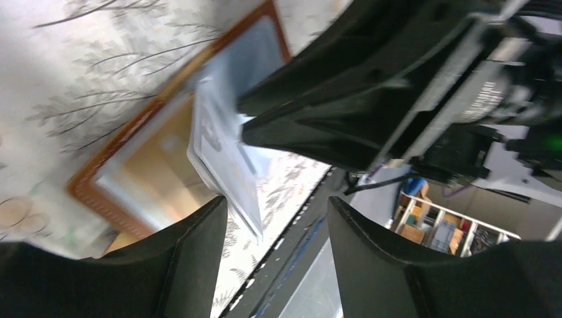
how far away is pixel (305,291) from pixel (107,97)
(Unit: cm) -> 39.2 centimetres
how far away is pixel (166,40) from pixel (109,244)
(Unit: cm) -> 10.9 centimetres
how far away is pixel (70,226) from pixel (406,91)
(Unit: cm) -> 16.9 centimetres
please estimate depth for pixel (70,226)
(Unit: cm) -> 12.9 centimetres
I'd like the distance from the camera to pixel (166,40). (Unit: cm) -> 13.8 centimetres
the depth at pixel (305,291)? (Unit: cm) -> 42.6 centimetres
